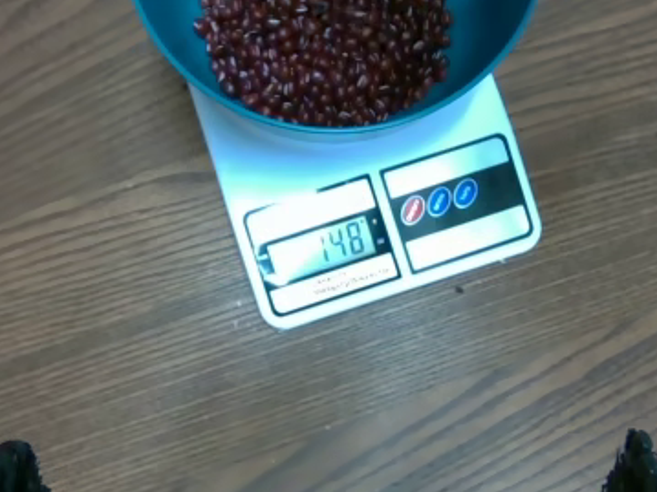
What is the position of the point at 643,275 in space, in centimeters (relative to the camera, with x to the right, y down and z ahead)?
(17.2, 1.6, 32.0)

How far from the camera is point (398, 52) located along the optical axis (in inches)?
11.02

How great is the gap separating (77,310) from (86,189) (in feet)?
0.215

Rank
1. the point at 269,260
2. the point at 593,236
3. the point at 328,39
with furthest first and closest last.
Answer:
the point at 593,236 → the point at 269,260 → the point at 328,39

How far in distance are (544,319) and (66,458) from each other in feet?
0.860

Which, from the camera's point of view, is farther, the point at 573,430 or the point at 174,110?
the point at 174,110

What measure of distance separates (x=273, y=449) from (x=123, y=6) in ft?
0.846

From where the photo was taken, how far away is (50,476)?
0.304m

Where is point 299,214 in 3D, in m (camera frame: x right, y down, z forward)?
(-0.015, -0.016, 0.303)

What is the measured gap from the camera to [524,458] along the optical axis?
306mm

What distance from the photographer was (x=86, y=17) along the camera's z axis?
338 mm

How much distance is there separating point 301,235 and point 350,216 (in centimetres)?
2.7

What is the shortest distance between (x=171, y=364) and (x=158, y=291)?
1.55 inches

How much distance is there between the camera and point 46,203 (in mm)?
323

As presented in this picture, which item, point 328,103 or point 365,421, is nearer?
point 328,103

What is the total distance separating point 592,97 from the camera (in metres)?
0.334

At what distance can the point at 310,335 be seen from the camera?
1.032 ft

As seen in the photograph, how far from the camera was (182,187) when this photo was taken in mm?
325

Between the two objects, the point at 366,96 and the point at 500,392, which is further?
the point at 500,392

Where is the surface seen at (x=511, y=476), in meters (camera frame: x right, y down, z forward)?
(0.096, 0.121, 0.305)

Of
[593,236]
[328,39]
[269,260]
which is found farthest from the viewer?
[593,236]

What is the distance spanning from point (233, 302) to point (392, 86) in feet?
0.449

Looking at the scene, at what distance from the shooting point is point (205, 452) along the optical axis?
306 millimetres
